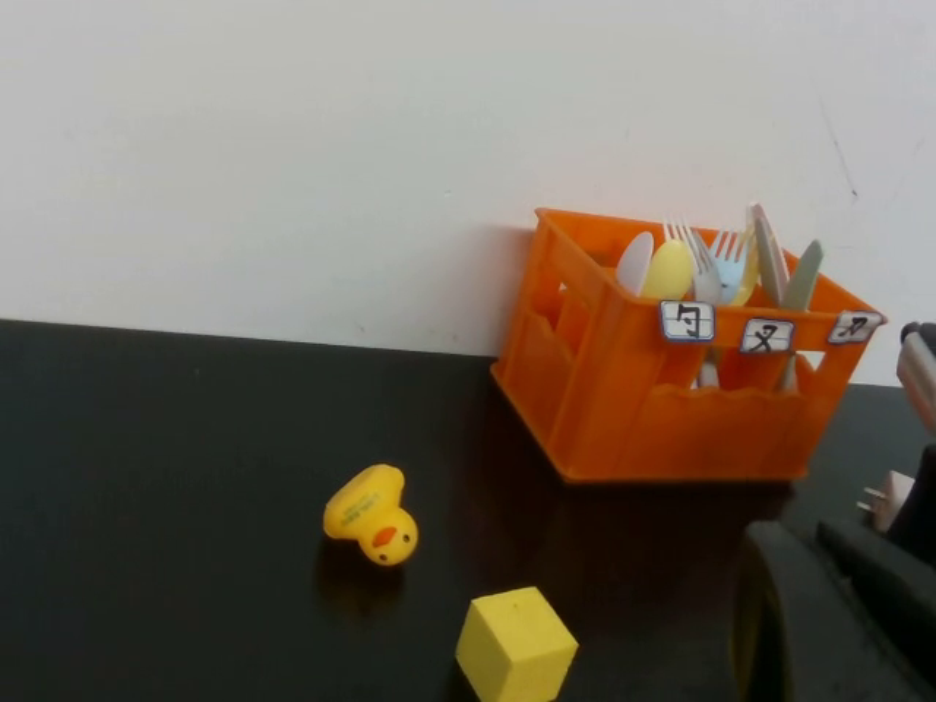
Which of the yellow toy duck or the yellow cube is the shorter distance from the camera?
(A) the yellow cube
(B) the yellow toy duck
A
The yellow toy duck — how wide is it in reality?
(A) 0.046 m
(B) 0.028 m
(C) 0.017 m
A
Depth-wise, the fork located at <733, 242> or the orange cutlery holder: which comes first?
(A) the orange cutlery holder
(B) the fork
A
